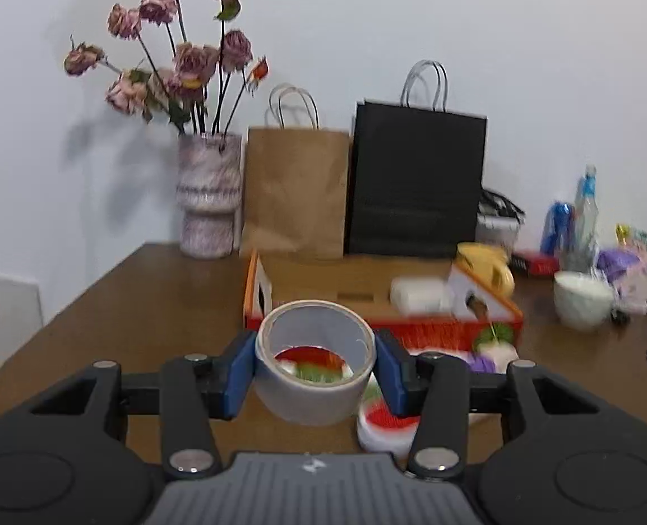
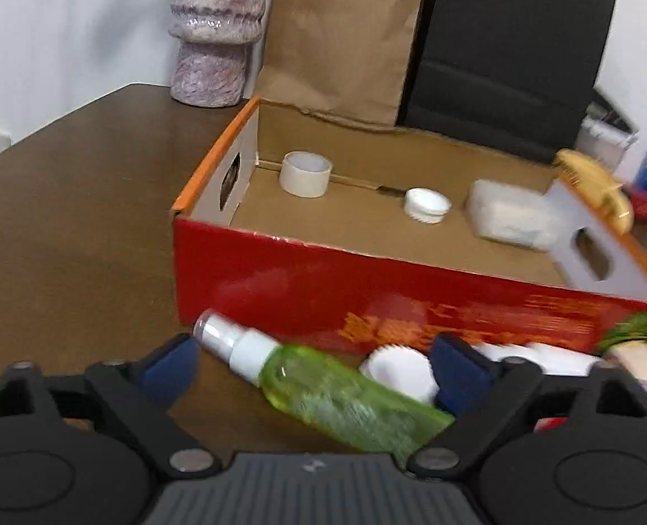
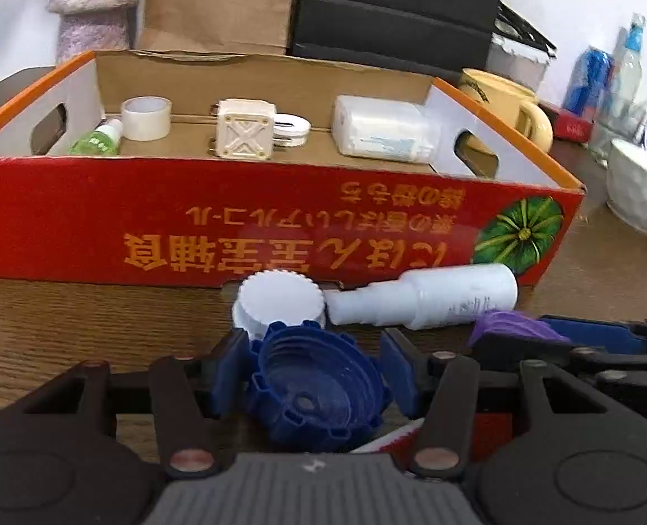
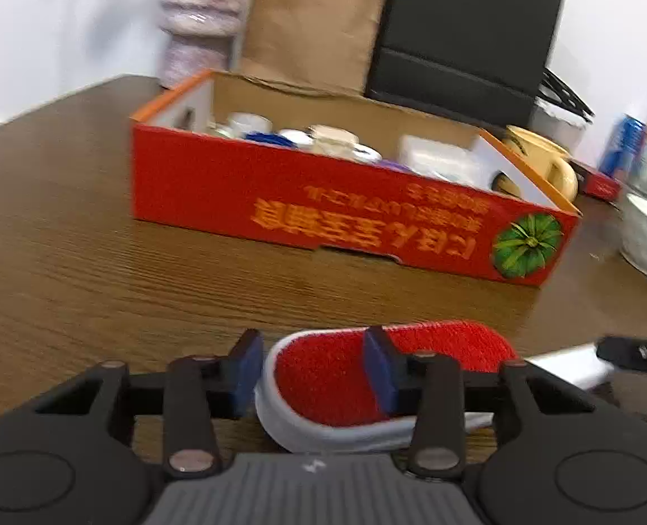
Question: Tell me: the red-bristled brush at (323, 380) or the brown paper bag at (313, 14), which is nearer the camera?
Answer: the red-bristled brush

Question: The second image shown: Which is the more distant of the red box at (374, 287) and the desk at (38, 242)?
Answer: the desk

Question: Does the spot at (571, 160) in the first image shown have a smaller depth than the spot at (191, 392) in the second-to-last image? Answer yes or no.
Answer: no

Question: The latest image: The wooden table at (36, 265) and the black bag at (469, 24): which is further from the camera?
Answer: the black bag

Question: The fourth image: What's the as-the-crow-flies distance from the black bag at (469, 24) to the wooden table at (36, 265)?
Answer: 591 mm

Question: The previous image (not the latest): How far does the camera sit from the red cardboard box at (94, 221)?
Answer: 162 mm

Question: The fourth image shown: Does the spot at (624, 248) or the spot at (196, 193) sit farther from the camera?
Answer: the spot at (624, 248)

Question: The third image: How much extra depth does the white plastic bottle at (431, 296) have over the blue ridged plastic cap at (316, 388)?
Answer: 45 mm

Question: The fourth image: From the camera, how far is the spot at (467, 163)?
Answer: 433 mm

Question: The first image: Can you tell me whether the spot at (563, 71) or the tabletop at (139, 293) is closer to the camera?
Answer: the tabletop at (139, 293)

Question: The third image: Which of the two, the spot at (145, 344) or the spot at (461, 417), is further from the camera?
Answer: the spot at (145, 344)

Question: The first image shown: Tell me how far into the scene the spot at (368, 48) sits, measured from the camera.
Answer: 801 mm

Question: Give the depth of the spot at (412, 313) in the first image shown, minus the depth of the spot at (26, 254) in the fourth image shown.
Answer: 401 mm

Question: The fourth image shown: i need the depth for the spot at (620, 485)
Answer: 46 mm

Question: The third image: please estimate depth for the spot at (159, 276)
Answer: 188 mm

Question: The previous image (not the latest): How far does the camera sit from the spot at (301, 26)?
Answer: 448 mm

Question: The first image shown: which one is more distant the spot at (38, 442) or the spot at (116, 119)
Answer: the spot at (116, 119)

